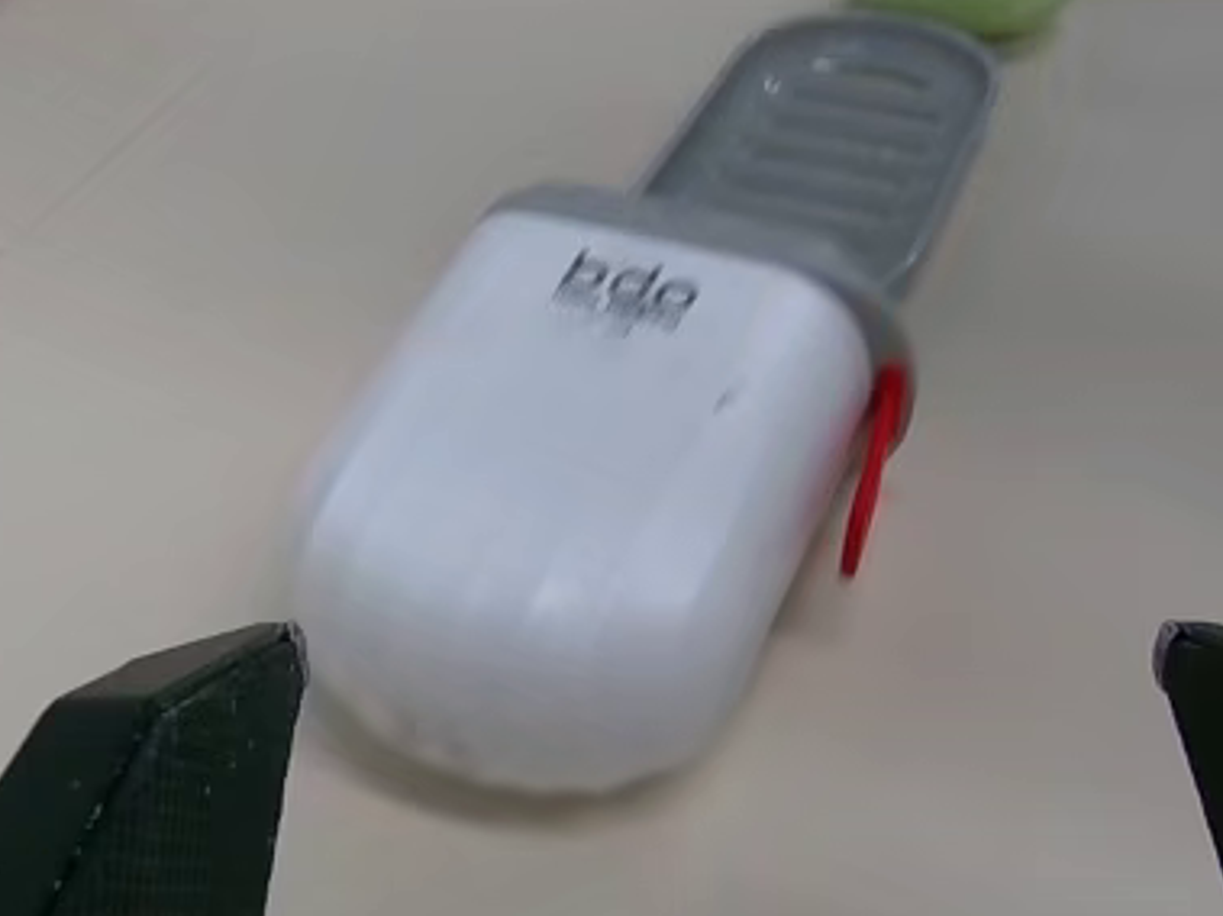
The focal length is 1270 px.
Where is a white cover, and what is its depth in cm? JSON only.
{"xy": [572, 504], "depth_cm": 15.7}
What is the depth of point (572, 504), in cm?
15.7
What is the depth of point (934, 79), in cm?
26.4
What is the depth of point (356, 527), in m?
0.160
